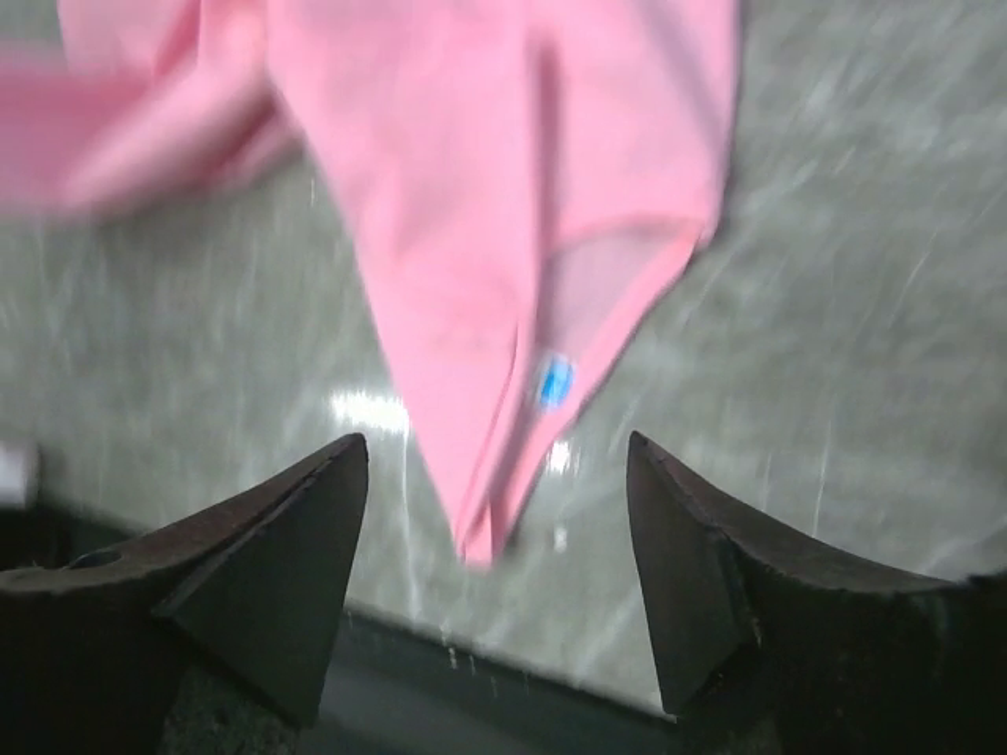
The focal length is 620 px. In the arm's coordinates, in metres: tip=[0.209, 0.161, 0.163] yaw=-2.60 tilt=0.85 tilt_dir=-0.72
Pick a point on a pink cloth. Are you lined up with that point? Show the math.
Pink cloth: pixel (520, 153)
Spot straight below the gripper: (614, 389)
Error right in the picture ≈ -0.041 m
Error up in the picture ≈ 0.107 m
Picture right, in the arm's axes = (cos(yaw), sin(yaw)) = (cos(-2.60), sin(-2.60)) = (-0.857, -0.516)
Picture up, in the arm's axes = (-sin(yaw), cos(yaw)) = (0.516, -0.857)
Move = error right * picture right + error up * picture up = -0.041 * (-0.857, -0.516) + 0.107 * (0.516, -0.857) = (0.090, -0.071) m
Goal = tip + move = (0.209, 0.161) + (0.090, -0.071) = (0.299, 0.090) m
Length of the move = sqrt(0.090^2 + (-0.071)^2) = 0.115 m
Lined up (within 0.02 m)? 0.115 >= 0.02, so no
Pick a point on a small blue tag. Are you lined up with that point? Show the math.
Small blue tag: pixel (557, 381)
Spot straight below the gripper: (614, 389)
Error right in the picture ≈ -0.028 m
Error up in the picture ≈ 0.003 m
Picture right, in the arm's axes = (cos(yaw), sin(yaw)) = (cos(-2.60), sin(-2.60)) = (-0.857, -0.516)
Picture up, in the arm's axes = (-sin(yaw), cos(yaw)) = (0.516, -0.857)
Move = error right * picture right + error up * picture up = -0.028 * (-0.857, -0.516) + 0.003 * (0.516, -0.857) = (0.026, 0.012) m
Goal = tip + move = (0.209, 0.161) + (0.026, 0.012) = (0.235, 0.173) m
Length of the move = sqrt(0.026^2 + 0.012^2) = 0.029 m
Lined up (within 0.02 m)? 0.029 >= 0.02, so no
